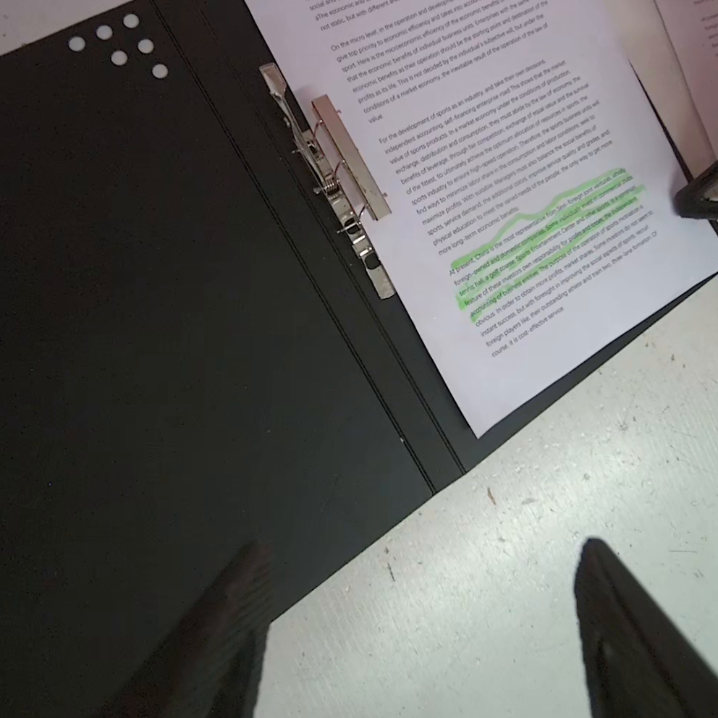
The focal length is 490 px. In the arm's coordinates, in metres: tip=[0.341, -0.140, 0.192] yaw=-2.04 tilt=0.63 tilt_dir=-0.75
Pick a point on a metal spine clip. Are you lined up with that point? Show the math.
Metal spine clip: at (329, 175)
Spot straight below the gripper: (346, 446)
Offset right in the picture ≈ -0.012 m
Offset up in the picture ≈ 0.144 m
Picture right, in the arm's axes = (cos(yaw), sin(yaw)) = (cos(-2.04), sin(-2.04)) = (-0.452, -0.892)
Picture up, in the arm's axes = (-sin(yaw), cos(yaw)) = (0.892, -0.452)
Move = offset right * picture right + offset up * picture up = -0.012 * (-0.452, -0.892) + 0.144 * (0.892, -0.452) = (0.134, -0.054) m
New position = tip + move = (0.341, -0.140) + (0.134, -0.054) = (0.475, -0.194) m
Distance to move = sqrt(0.134^2 + (-0.054)^2) = 0.144 m
Lined up (within 0.02 m)? 0.144 >= 0.02, so no
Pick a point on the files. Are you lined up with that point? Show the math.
Files: at (507, 158)
Spot straight below the gripper: (346, 446)
Offset right in the picture ≈ 0.098 m
Offset up in the picture ≈ 0.163 m
Picture right, in the arm's axes = (cos(yaw), sin(yaw)) = (cos(-2.04), sin(-2.04)) = (-0.452, -0.892)
Picture up, in the arm's axes = (-sin(yaw), cos(yaw)) = (0.892, -0.452)
Move = offset right * picture right + offset up * picture up = 0.098 * (-0.452, -0.892) + 0.163 * (0.892, -0.452) = (0.101, -0.161) m
New position = tip + move = (0.341, -0.140) + (0.101, -0.161) = (0.442, -0.301) m
Distance to move = sqrt(0.101^2 + (-0.161)^2) = 0.190 m
Lined up (within 0.02 m)? 0.190 >= 0.02, so no
